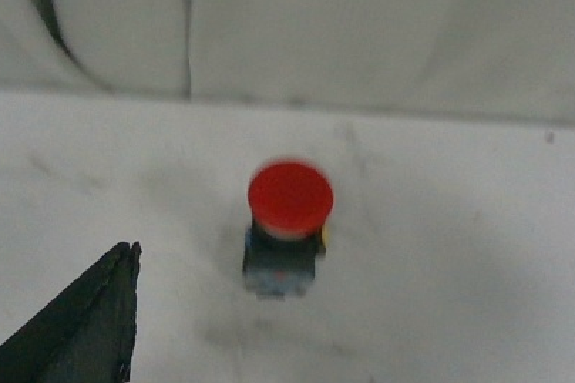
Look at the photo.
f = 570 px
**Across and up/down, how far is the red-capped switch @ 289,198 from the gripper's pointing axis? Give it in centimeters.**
left 1.4, then down 8.7

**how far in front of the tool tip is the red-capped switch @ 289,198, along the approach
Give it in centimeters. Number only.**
12.3

